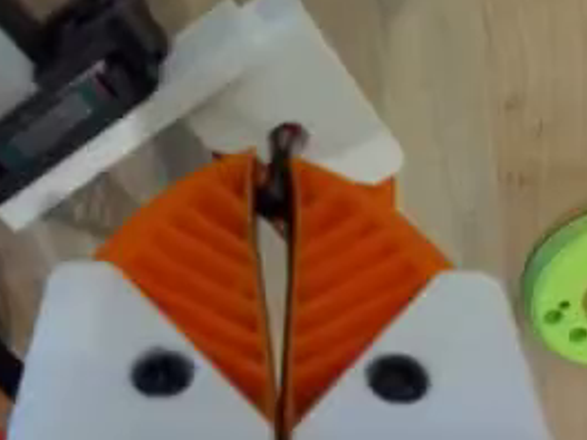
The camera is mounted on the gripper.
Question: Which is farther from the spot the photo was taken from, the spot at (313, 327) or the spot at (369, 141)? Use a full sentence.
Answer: Between the spot at (313, 327) and the spot at (369, 141), the more distant from the lens is the spot at (369, 141).

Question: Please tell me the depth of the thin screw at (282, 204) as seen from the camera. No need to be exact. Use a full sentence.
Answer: The thin screw at (282, 204) has a depth from the camera of 183 millimeters.

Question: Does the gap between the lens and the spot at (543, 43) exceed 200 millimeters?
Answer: yes

